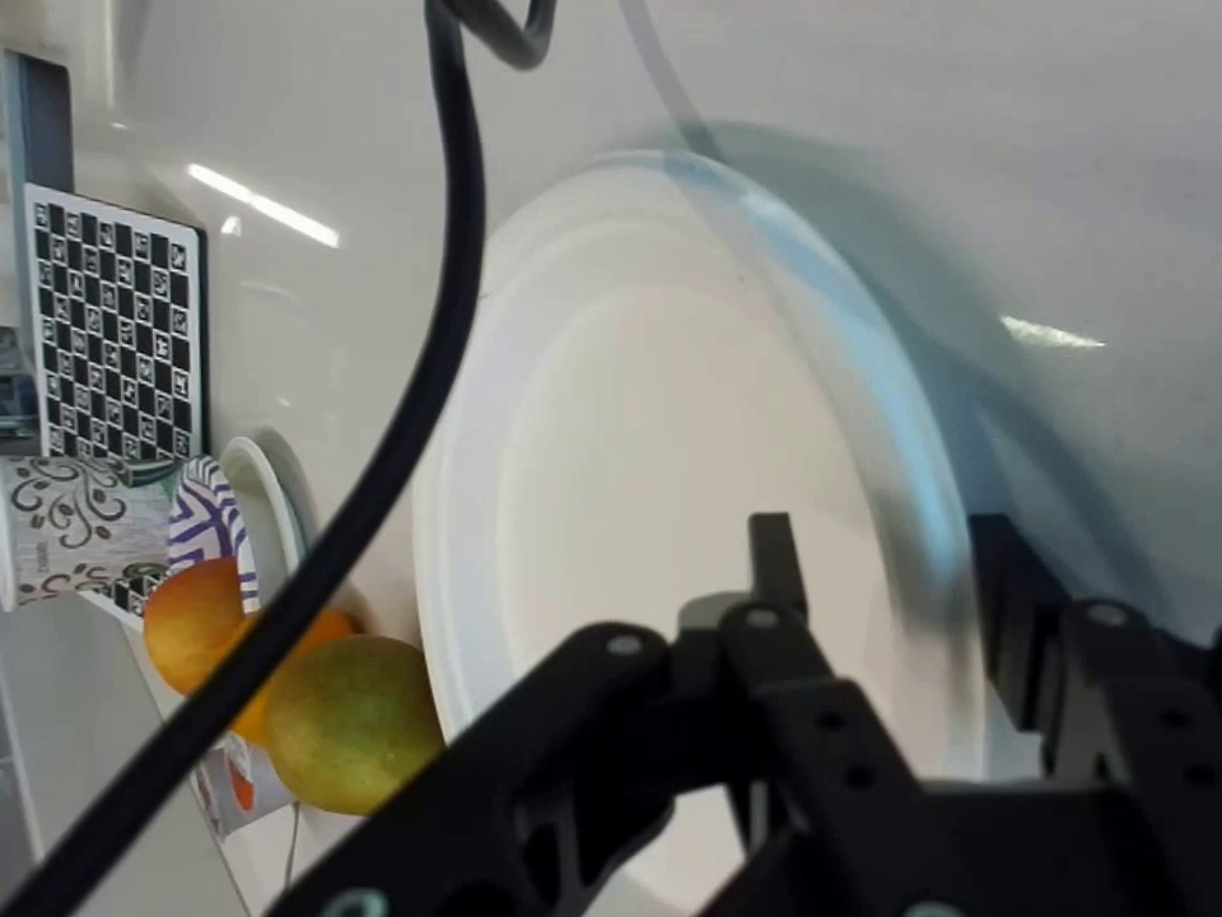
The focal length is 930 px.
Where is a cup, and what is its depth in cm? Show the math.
Location: (83, 524)
Opposite edges: (84, 591), (88, 459)
Size in the image = √((88 - 84)² + (591 - 459)²) = 132 px
Actual size ≈ 7.5 cm
Distance from the camera = focal length · actual size / size in the image = 930 · 7.5 / 132 = 52.8 cm
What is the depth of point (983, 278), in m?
0.171
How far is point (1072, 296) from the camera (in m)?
0.158
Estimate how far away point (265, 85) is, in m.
0.460
